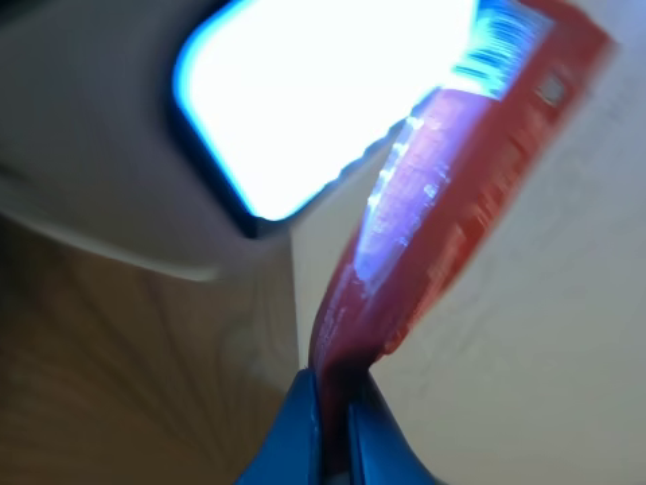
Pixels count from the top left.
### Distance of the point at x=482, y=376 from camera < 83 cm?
Yes

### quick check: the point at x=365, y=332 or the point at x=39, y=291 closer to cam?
point at x=365, y=332

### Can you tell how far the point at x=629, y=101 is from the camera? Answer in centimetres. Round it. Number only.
16

